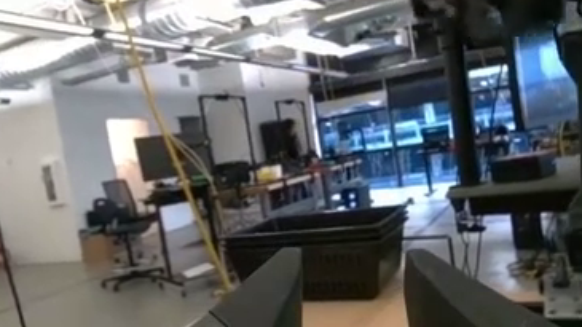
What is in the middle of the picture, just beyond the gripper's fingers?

It is a black plastic bin that looks like a stack of more than one.

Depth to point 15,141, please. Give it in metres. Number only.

5.62

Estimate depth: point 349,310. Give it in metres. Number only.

0.43

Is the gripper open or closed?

Open

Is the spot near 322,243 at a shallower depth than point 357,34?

Yes

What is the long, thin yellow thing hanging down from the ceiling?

A yellow cable or hose

